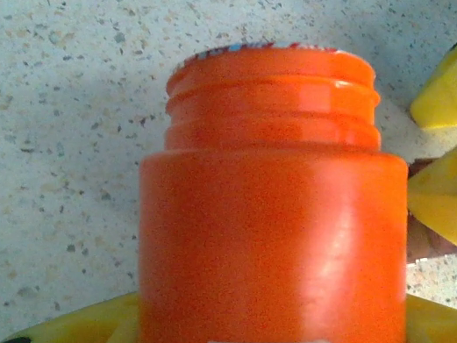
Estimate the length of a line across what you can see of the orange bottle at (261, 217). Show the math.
Actual span ≈ 4.8 cm
Edges: (141, 216), (406, 219)
Span in the image = √((406 - 141)² + (219 - 216)²) = 265 px
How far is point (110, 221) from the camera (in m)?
0.117
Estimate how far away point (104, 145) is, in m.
0.125
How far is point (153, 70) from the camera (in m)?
0.141
